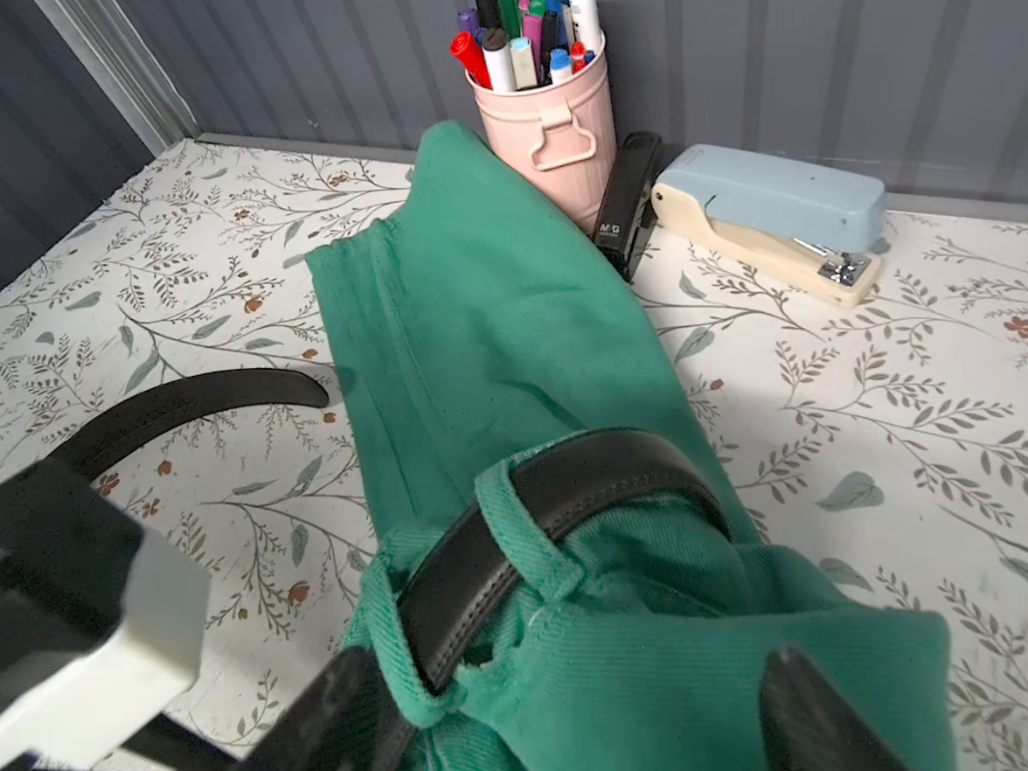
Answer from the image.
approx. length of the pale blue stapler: 13.6 cm
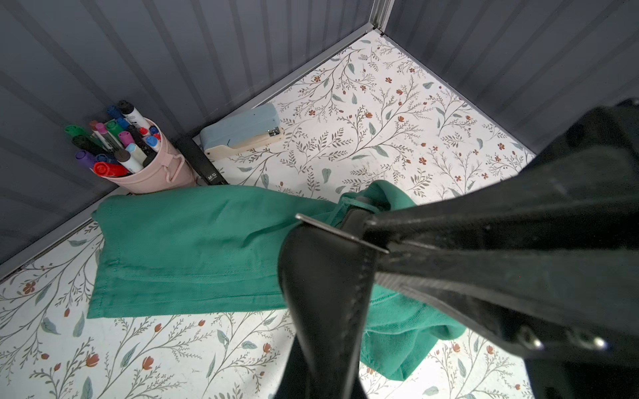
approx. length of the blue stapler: 14.3 cm
